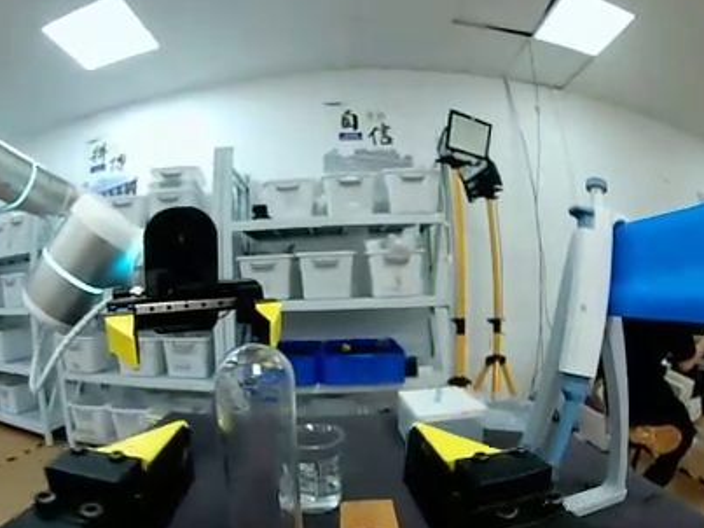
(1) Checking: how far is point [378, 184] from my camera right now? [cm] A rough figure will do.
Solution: 194cm.
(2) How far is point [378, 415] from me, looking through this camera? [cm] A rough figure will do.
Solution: 64cm.
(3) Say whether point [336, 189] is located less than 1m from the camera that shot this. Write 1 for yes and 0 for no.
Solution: 0
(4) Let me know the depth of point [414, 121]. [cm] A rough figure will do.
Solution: 245cm.
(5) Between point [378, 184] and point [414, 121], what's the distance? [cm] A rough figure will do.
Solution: 84cm.
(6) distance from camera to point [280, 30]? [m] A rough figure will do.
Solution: 1.99m.
